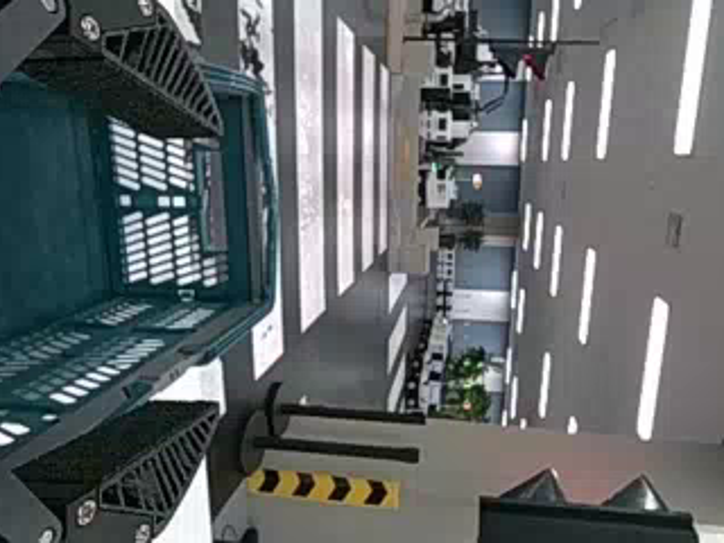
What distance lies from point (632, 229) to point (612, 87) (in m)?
1.933

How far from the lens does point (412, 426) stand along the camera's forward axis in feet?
10.180

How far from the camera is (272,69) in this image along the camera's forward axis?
2645mm

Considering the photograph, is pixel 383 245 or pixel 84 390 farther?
pixel 383 245

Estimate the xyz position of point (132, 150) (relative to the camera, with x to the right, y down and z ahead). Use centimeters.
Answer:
(-20.0, -10.7, 44.6)

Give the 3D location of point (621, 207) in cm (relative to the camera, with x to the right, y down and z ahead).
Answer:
(271.8, -67.7, 492.8)

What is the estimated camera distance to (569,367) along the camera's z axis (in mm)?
6859

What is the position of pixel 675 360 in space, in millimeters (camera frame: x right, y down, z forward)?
(2350, 673, 3488)

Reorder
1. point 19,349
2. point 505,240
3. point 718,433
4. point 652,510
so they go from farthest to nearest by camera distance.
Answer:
point 505,240 > point 718,433 > point 652,510 > point 19,349

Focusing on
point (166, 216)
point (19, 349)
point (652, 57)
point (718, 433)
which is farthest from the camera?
point (652, 57)

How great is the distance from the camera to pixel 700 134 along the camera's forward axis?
10.698 ft

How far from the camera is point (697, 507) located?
87.65 inches

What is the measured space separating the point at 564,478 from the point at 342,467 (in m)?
1.175

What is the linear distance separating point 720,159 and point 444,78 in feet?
20.018

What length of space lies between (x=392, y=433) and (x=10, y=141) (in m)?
2.911

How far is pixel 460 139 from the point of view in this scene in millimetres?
9672

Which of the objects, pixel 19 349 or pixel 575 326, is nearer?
pixel 19 349

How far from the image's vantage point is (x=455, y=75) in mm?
9133

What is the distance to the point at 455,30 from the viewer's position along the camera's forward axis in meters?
7.884

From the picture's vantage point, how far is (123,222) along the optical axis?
0.460 metres

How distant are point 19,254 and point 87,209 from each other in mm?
77

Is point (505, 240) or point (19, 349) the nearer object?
point (19, 349)

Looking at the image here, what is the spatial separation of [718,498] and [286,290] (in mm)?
2547
